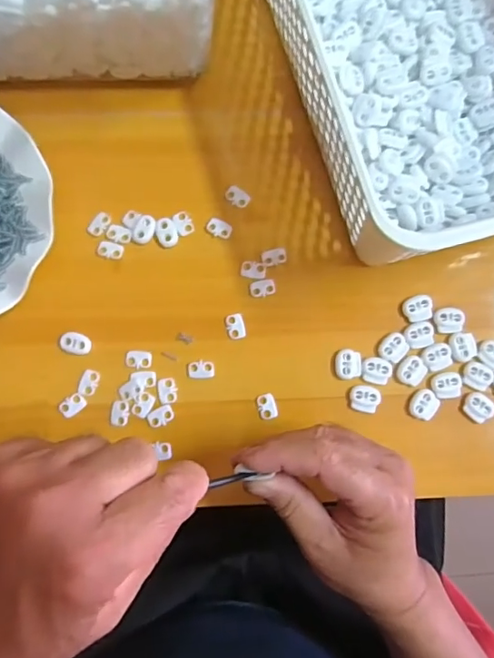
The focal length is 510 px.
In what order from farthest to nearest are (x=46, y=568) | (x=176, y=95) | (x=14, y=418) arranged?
(x=176, y=95)
(x=14, y=418)
(x=46, y=568)

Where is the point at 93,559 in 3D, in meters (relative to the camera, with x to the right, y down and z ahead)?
(-0.053, 0.080, 0.176)

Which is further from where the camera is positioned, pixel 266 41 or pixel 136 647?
pixel 266 41

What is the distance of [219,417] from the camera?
37.2 centimetres

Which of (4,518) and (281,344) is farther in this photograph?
(281,344)

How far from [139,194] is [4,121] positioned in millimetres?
106

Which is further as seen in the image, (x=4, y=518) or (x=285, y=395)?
(x=285, y=395)

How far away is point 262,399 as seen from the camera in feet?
1.222

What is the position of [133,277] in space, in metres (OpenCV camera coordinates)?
(-0.085, -0.039, 0.386)

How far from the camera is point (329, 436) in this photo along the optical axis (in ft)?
0.919

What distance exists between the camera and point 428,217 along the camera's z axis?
359 millimetres

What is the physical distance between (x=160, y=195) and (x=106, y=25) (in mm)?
113

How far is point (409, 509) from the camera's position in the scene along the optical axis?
10.53 inches

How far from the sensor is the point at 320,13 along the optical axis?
39.0cm

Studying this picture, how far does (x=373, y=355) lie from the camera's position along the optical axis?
1.226ft

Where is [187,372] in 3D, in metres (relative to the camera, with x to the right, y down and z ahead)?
(-0.044, 0.032, 0.375)

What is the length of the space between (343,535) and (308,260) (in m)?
0.200

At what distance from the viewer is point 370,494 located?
257mm

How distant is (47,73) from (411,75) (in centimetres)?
26.7

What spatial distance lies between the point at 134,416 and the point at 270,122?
0.810 feet

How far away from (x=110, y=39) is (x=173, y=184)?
0.102m

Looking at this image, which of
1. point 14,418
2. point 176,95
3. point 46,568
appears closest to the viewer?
point 46,568

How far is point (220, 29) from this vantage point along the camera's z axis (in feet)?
1.363
